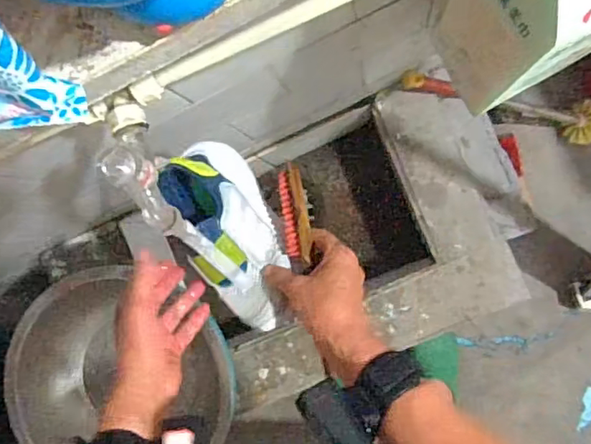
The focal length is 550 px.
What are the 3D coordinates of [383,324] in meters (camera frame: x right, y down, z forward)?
(0.154, 0.179, 0.962)

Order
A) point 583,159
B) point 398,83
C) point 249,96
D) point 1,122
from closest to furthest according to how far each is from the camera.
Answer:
point 1,122
point 249,96
point 398,83
point 583,159

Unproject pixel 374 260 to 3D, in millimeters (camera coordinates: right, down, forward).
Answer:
(169, 82, 1170)

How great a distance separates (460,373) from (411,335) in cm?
28.6

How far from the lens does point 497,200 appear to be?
947 millimetres

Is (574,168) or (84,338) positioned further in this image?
(574,168)

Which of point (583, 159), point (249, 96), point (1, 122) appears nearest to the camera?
point (1, 122)

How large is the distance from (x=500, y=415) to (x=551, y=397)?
112 mm

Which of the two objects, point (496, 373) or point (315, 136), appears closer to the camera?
point (315, 136)

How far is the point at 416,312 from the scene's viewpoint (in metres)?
0.961

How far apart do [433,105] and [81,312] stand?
0.704 metres

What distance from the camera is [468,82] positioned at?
20.68 inches

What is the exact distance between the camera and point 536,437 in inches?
45.47

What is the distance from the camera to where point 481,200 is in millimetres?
946

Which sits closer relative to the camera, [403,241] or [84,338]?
[84,338]

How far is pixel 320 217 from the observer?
119.8cm

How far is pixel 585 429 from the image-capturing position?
114.7cm

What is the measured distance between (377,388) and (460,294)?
1.858 feet

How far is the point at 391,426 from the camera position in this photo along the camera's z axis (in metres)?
0.404

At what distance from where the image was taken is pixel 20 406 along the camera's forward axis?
0.896 m

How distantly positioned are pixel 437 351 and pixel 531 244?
304 millimetres

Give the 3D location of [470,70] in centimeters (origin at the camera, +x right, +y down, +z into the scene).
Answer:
(16.2, -14.0, 50.8)

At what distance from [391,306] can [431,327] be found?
77 mm
